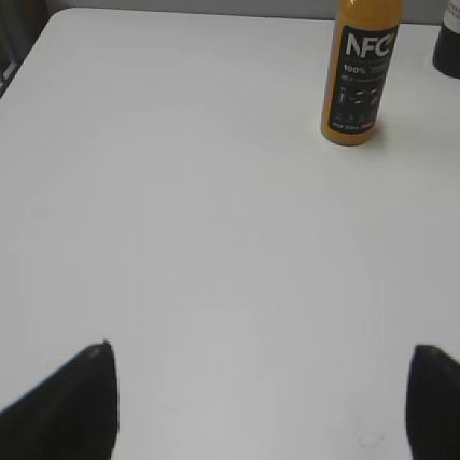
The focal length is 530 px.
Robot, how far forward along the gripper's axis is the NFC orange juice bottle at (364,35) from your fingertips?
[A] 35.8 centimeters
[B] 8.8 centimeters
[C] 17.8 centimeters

A

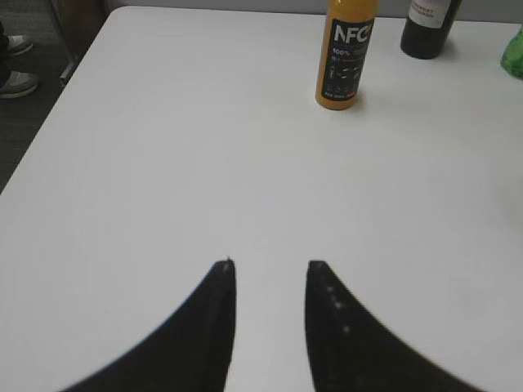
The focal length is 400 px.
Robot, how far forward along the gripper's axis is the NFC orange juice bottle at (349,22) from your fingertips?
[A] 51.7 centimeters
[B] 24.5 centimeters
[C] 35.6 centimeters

C

